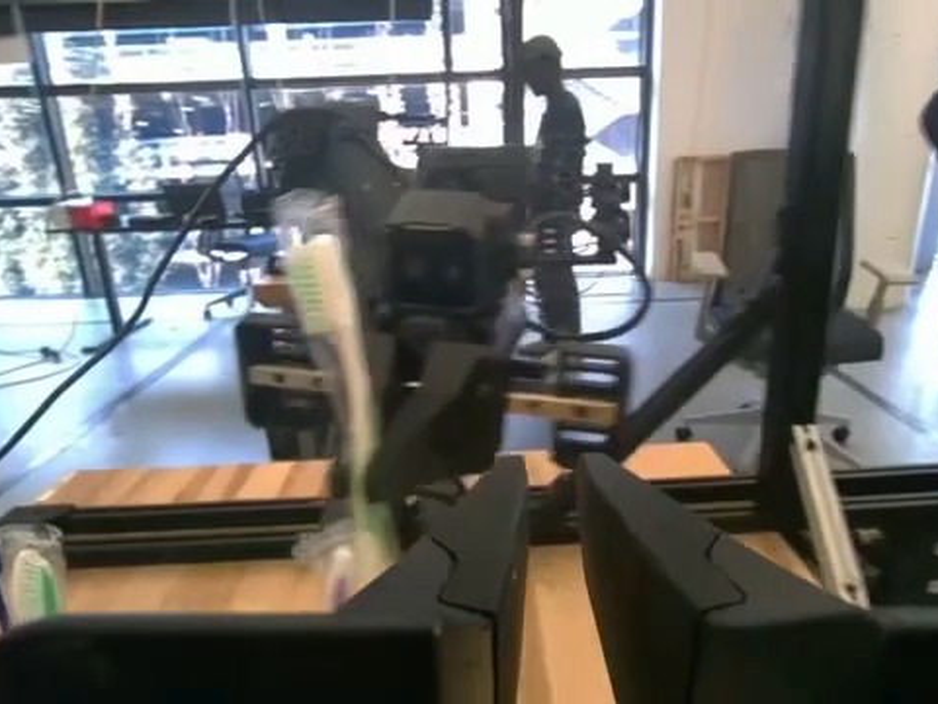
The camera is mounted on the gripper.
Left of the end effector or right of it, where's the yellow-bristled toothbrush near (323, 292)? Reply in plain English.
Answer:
With the gripper as reference, the yellow-bristled toothbrush near (323, 292) sits to the left.
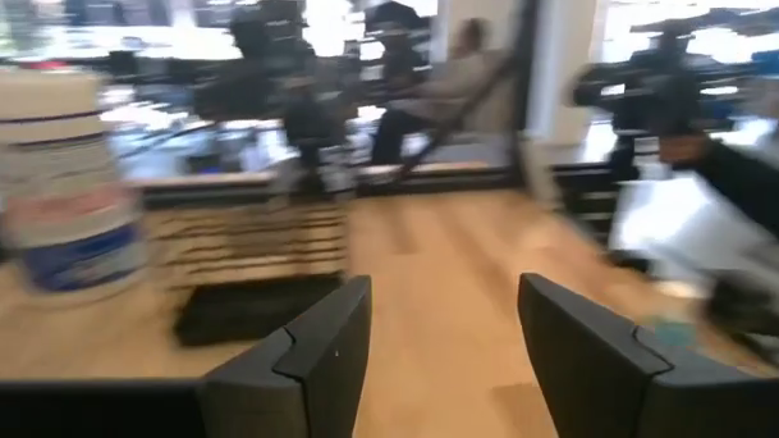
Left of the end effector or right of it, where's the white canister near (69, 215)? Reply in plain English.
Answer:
With the gripper as reference, the white canister near (69, 215) sits to the left.
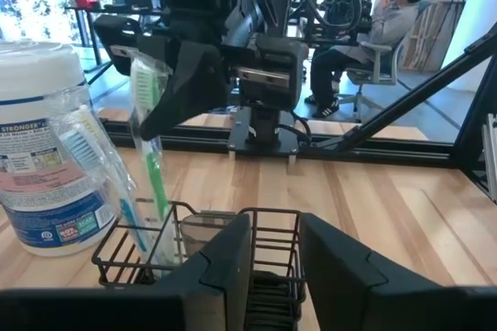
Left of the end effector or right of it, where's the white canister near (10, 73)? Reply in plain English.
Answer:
With the gripper as reference, the white canister near (10, 73) sits to the left.
